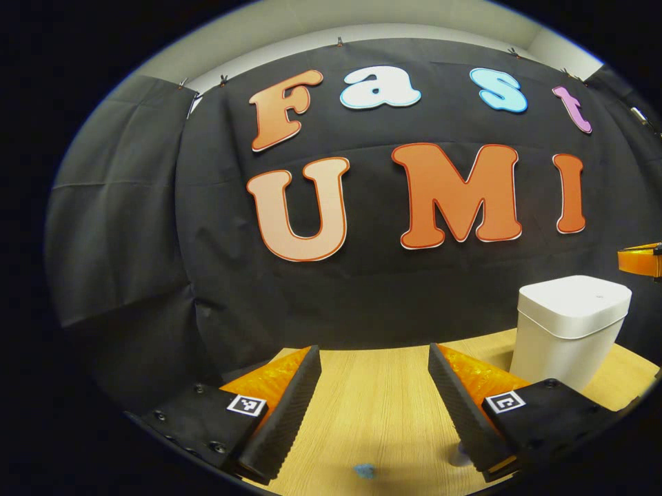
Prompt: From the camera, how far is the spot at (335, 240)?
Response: Approx. 0.577 metres

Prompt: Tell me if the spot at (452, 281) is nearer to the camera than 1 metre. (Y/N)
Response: Y

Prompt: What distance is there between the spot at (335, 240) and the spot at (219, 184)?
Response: Approx. 0.453 metres

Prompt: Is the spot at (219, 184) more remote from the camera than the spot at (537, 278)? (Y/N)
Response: Y

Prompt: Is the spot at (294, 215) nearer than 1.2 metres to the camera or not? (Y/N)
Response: Y

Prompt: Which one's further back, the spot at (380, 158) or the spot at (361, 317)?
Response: The spot at (361, 317)

